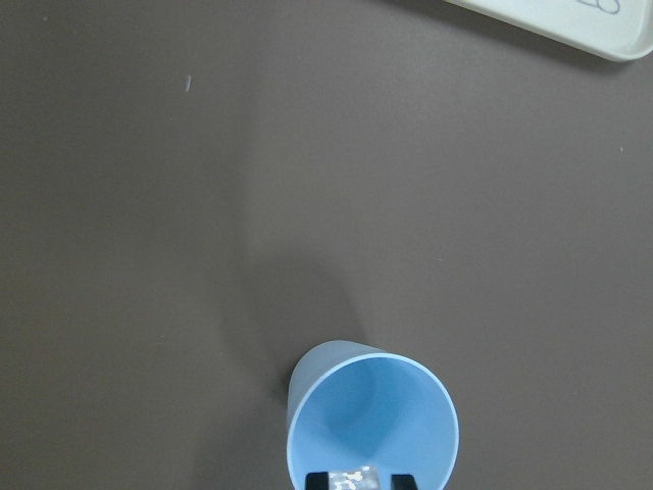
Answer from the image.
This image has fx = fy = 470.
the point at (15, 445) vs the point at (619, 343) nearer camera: The point at (15, 445)
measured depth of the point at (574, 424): 0.316 meters
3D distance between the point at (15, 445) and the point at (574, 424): 0.337 meters
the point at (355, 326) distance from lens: 0.286 meters
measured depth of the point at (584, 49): 0.310 meters
